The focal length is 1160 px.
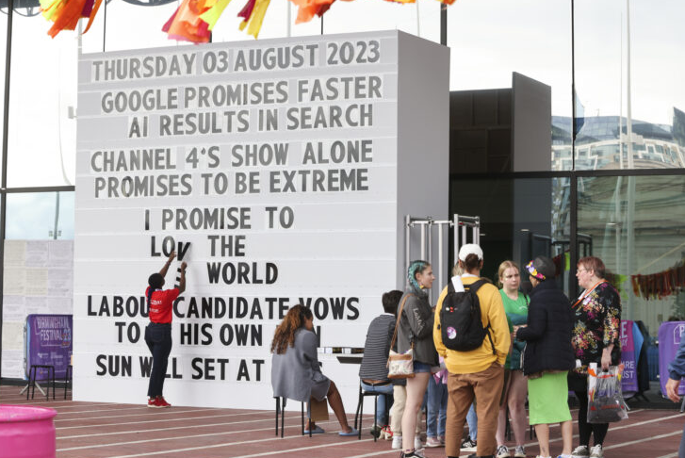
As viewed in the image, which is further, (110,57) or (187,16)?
(110,57)

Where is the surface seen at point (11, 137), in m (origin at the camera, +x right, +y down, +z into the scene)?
(-5.32, -1.48, 18.66)

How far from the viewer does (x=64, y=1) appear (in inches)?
321

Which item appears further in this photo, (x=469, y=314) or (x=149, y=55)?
(x=149, y=55)

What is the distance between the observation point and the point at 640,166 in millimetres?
15564

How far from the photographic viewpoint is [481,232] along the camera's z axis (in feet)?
52.8

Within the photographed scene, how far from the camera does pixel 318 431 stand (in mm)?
12208

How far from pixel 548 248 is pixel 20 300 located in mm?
8380

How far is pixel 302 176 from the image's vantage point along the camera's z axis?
573 inches

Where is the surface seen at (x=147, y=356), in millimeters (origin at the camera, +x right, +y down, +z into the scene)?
(-2554, 1672, 15168)

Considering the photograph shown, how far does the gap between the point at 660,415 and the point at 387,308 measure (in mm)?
4903

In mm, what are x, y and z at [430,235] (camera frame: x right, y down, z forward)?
(1035, 72, 13666)

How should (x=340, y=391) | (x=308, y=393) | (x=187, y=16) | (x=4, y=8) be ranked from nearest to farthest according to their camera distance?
(x=187, y=16), (x=308, y=393), (x=340, y=391), (x=4, y=8)

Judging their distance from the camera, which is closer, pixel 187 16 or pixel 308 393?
pixel 187 16

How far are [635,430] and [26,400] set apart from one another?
319 inches

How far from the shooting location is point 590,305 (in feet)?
32.6

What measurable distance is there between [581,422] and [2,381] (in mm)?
11127

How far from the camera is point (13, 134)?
18.6 m

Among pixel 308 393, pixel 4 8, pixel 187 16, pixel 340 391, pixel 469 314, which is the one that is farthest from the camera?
pixel 4 8

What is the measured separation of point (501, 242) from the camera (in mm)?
15963

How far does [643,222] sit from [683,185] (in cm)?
72

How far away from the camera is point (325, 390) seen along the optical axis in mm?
11950

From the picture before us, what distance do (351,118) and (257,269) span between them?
226 cm
